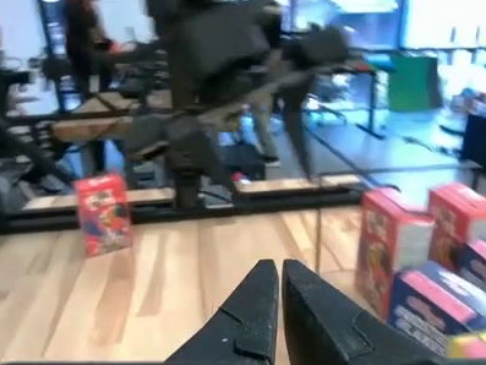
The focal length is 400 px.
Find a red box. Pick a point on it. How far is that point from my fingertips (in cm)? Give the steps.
Where the fingertips would meet: at (288, 281), depth ≈ 10.9 cm
Red box: at (102, 201), depth ≈ 62.7 cm
Ahead = object depth - fingertip depth = 62.7 - 10.9 = 51.8 cm
Right of the fingertips ≈ -24.3 cm
Down from the fingertips ≈ -3.7 cm
Total distance = √(ahead² + right² + down²) = √(51.8² + (-24.3)² + (-3.7)²) = 57.3 cm
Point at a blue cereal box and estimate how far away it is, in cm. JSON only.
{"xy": [442, 308], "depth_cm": 26.2}
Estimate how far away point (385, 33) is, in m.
3.929
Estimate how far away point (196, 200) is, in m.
0.758
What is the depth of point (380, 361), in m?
0.057
